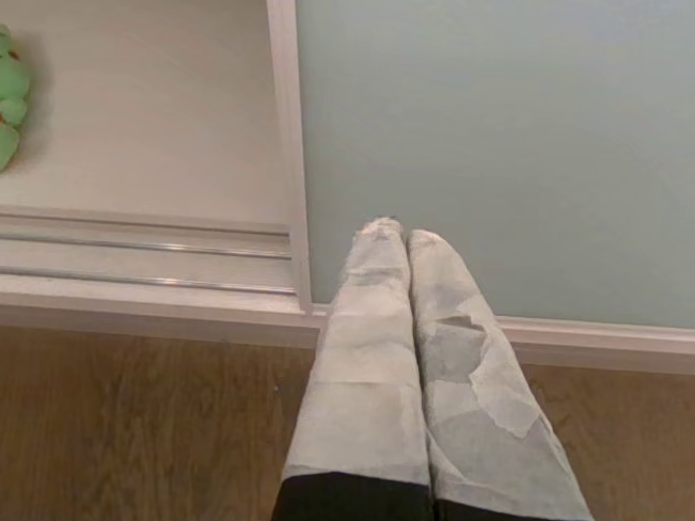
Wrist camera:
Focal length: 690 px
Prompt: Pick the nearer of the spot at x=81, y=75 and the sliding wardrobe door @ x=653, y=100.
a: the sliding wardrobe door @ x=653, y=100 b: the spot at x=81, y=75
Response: a

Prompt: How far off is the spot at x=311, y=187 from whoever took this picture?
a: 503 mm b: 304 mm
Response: a

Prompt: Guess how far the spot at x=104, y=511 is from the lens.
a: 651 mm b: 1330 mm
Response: a

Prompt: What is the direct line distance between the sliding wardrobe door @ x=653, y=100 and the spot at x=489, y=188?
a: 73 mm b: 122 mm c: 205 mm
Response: b

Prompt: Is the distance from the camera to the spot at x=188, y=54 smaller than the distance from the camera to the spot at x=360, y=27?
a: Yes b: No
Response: b

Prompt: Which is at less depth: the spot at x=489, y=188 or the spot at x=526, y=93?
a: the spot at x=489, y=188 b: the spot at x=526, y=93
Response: b

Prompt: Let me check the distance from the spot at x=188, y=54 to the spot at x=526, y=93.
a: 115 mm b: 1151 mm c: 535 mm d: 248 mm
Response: c

